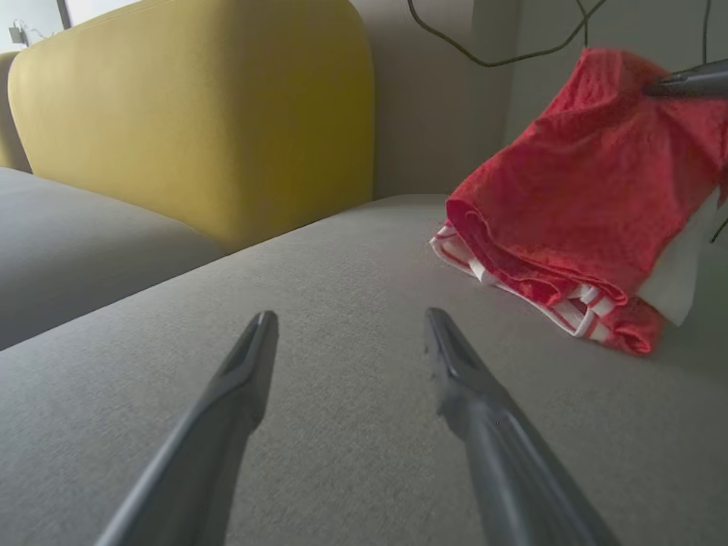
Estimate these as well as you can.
[request] Tell me how far into the scene the spot at pixel (647, 182) sits, measured from the camera. (Unit: cm) Number only.
[reply] 26.2
[request] So which is further, the spot at pixel (32, 161) or the spot at pixel (723, 259)?
[reply] spot at pixel (32, 161)
[request] Can you tell me whether the spot at pixel (549, 45) or the spot at pixel (149, 517) is closer to the camera?
[reply] spot at pixel (149, 517)
[request] Where along the depth axis is the spot at pixel (204, 177), counting from the camera in cm? Number only.
[reply] 56.9
[request] From where this photo was taken, how far away is the spot at pixel (7, 111) in cm? Number only.
[reply] 111.7
[request] What distance separates the spot at pixel (7, 111) from the spot at pixel (149, 517) in cm? Number only.
[reply] 164.4
